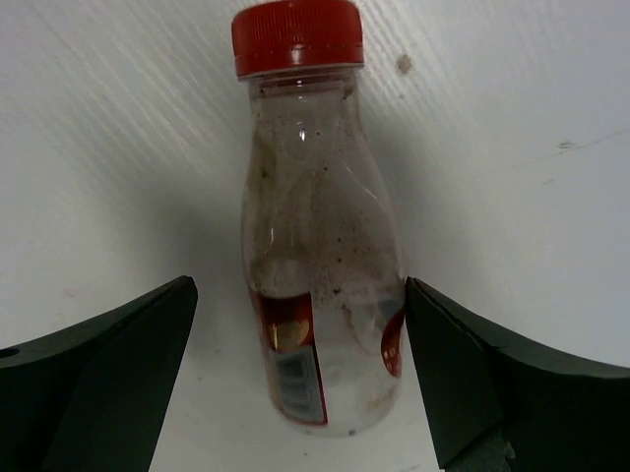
Q1. How much reach is still needed along the approach axis to get level with the red cap at column 296, row 35? A rough figure will do.
A1. ~0.03 metres.

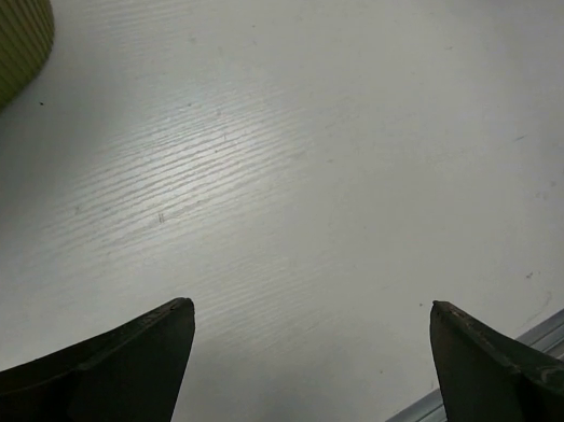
Q2. How much reach is still needed along the approach axis to get level with the bin at column 12, row 43? A rough figure will do.
A2. ~0.14 metres.

